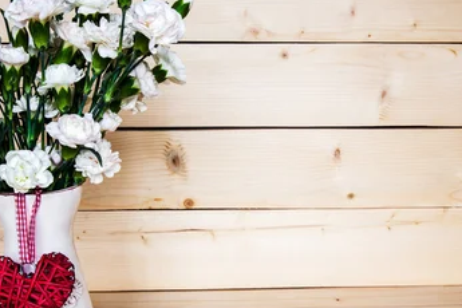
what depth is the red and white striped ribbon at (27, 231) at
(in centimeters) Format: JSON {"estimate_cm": 94.5}
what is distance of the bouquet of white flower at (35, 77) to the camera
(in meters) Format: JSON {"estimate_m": 0.975}
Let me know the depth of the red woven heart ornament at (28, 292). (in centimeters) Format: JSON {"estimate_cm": 92.9}
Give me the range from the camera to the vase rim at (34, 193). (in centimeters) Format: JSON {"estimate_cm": 94.1}
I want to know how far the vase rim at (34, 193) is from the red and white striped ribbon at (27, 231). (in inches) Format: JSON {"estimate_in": 1.4}
